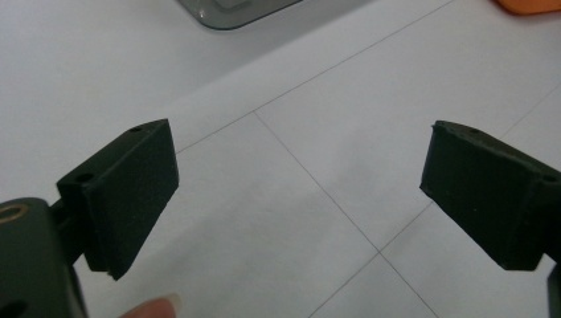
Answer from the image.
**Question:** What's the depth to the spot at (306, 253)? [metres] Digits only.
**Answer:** 0.120

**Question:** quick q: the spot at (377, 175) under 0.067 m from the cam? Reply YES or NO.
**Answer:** NO

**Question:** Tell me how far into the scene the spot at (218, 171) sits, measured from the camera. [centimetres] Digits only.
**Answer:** 13.7

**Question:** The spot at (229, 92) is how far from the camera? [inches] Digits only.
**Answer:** 6.4

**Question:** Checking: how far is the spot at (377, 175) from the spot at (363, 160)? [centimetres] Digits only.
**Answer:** 1.0

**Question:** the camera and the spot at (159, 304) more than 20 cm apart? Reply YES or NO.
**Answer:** NO

